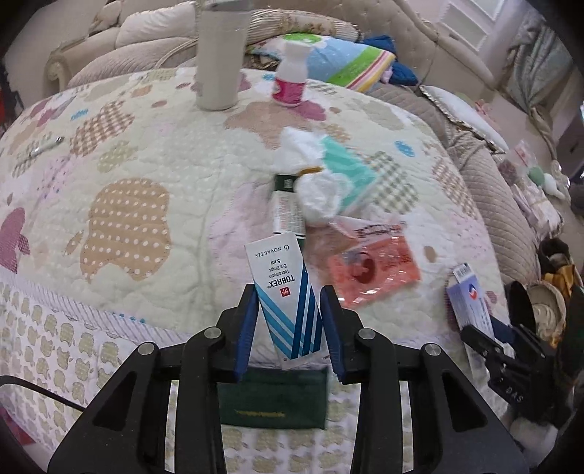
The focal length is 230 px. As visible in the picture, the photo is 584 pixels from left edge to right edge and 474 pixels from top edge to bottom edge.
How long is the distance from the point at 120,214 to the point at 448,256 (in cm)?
36.5

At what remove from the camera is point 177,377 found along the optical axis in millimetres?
66

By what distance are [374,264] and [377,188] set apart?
0.383ft

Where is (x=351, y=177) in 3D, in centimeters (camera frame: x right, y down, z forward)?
(5.7, -5.6, 19.4)

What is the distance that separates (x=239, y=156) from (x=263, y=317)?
0.552ft

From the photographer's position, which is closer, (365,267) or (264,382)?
(264,382)

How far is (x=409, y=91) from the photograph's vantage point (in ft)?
3.173

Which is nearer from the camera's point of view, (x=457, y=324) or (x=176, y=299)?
(x=176, y=299)

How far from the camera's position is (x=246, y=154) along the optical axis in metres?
0.235

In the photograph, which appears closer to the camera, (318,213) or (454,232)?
(318,213)

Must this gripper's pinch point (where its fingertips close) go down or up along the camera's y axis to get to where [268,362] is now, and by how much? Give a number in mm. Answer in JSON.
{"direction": "down", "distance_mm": 52}

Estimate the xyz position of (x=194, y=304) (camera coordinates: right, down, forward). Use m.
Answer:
(-0.069, 0.048, 0.149)

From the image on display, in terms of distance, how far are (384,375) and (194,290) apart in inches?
5.54

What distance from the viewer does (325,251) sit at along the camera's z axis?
0.640 feet

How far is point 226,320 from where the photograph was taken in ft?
0.288

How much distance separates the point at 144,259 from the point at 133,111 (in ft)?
0.861

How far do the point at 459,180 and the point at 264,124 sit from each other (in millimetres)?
374

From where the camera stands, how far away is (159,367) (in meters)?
0.062

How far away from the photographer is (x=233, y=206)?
0.198 metres

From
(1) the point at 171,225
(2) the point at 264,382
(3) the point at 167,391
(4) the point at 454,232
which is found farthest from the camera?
(4) the point at 454,232

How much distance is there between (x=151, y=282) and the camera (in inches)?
5.86

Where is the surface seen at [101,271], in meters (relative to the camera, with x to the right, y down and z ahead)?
(-0.158, 0.028, 0.139)

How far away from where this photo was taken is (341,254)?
7.00 inches

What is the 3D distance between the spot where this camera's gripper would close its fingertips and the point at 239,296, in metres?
0.048

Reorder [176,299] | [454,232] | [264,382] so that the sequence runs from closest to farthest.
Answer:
[264,382]
[176,299]
[454,232]

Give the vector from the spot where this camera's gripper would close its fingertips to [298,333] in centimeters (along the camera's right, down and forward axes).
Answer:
(0.5, 1.3, -2.5)

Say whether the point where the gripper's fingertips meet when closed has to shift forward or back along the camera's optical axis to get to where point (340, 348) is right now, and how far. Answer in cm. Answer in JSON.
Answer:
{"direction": "back", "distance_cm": 5.7}
